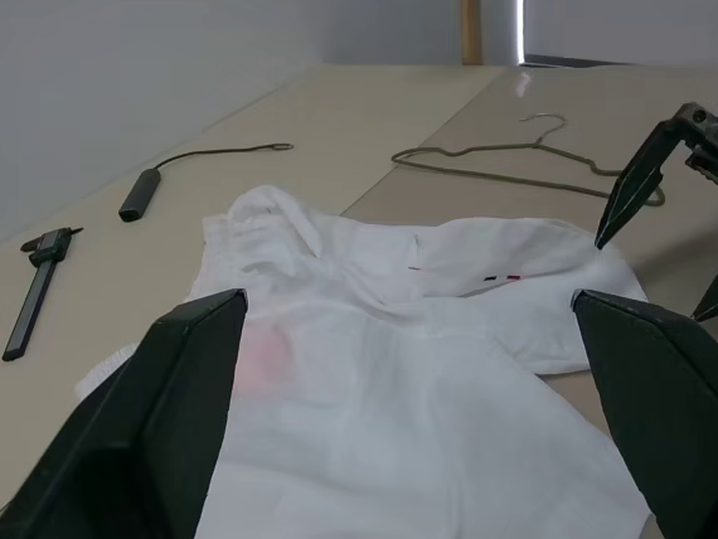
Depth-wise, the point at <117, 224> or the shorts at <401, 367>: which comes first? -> shorts at <401, 367>
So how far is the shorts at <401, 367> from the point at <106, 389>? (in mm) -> 255
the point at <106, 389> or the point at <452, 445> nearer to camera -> point at <106, 389>
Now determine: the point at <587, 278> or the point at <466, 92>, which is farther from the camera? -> point at <466, 92>
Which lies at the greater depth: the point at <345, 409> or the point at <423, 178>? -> point at <423, 178>
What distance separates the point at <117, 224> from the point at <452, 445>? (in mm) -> 492
